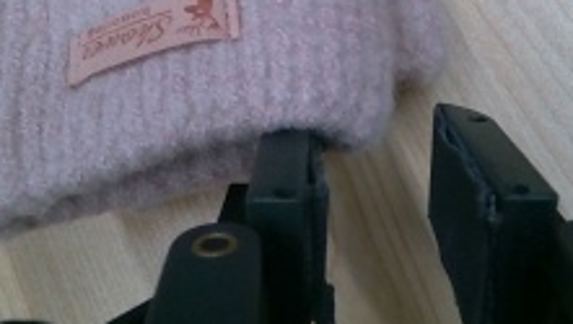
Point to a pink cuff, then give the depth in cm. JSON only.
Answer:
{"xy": [167, 110], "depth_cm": 9.9}

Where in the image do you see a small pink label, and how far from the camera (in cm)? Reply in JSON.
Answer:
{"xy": [154, 34], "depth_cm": 10.1}

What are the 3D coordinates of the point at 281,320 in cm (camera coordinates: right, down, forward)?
(-0.1, 2.0, 7.5)

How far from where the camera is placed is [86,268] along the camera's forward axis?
13.3 cm

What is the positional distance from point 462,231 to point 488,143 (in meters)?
0.014

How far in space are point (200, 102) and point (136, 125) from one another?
12 millimetres

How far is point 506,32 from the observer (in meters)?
0.123

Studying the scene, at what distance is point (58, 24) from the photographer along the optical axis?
10.8 cm

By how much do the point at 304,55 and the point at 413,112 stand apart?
41 mm

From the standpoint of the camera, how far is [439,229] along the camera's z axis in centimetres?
9.4

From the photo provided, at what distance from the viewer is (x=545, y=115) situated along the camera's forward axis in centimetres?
11.9

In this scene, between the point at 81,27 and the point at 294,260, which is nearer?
the point at 294,260

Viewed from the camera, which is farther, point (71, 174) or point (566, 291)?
point (71, 174)

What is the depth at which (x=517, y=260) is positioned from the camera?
7.2 centimetres

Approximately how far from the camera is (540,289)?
73 millimetres

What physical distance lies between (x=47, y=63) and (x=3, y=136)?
1.5 centimetres

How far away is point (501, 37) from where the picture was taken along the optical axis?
0.123 m

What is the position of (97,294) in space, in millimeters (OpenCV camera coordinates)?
(-42, 29, 132)

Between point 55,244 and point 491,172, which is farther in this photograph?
point 55,244
